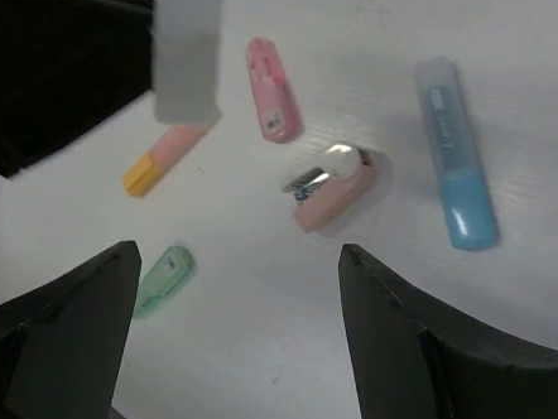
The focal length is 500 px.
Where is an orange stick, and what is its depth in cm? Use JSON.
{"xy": [167, 157], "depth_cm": 42.9}
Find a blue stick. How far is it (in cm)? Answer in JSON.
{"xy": [450, 152], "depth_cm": 29.1}
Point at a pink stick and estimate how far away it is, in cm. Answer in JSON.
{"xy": [273, 105], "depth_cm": 36.7}
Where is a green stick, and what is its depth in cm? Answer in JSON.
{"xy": [166, 278], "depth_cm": 41.6}
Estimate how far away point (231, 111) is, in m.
0.41
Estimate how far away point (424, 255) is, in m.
0.31
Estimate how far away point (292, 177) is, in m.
0.37
